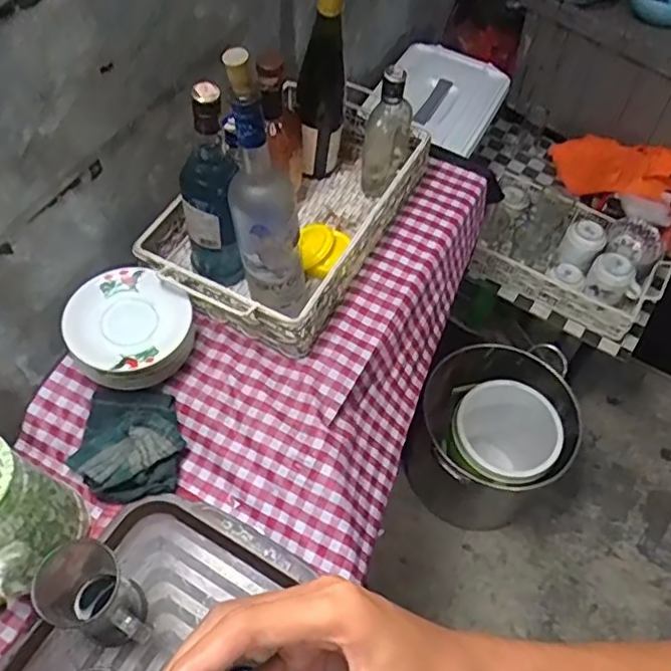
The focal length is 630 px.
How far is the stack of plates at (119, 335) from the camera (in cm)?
79.4
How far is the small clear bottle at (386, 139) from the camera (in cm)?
91.3
